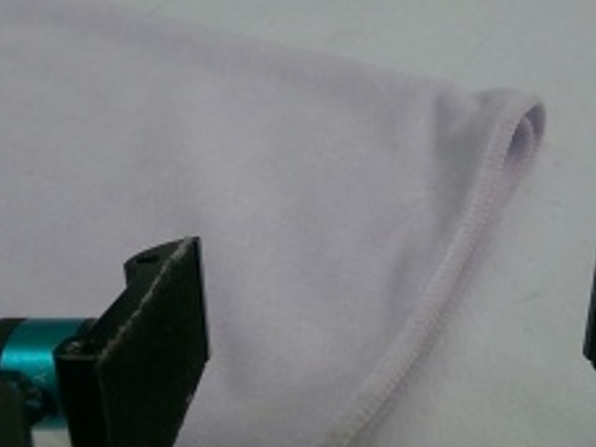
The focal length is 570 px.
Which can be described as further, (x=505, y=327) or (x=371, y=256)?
(x=371, y=256)

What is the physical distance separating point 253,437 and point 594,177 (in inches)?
6.40

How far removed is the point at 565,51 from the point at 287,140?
0.500ft

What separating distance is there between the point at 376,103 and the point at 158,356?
0.210 metres

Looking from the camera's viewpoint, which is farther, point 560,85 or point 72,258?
point 560,85

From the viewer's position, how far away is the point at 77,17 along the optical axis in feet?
1.261

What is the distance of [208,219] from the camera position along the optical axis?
22.8cm

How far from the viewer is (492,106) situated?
24.7cm

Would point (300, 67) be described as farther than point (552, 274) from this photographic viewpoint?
Yes

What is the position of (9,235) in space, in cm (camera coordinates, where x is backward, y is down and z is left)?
(-23.7, 0.5, 11.5)

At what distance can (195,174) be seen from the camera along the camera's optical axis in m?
0.250

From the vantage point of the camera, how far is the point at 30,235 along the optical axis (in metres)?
0.235

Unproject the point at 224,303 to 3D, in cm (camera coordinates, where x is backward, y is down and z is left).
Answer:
(-19.7, 2.8, 2.5)

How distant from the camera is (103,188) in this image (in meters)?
0.251

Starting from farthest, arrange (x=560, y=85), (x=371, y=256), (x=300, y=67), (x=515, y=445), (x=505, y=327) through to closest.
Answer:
(x=300, y=67) > (x=560, y=85) > (x=371, y=256) > (x=505, y=327) > (x=515, y=445)

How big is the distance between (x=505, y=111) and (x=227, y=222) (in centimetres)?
12.5

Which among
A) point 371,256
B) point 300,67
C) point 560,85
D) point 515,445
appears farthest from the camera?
point 300,67

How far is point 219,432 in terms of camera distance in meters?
0.163

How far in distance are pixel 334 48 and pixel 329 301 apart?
0.567ft

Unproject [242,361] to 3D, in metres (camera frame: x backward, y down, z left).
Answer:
(-0.179, 0.043, 0.017)

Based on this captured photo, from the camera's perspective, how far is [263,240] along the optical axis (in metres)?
0.216

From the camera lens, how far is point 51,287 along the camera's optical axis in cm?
21.2
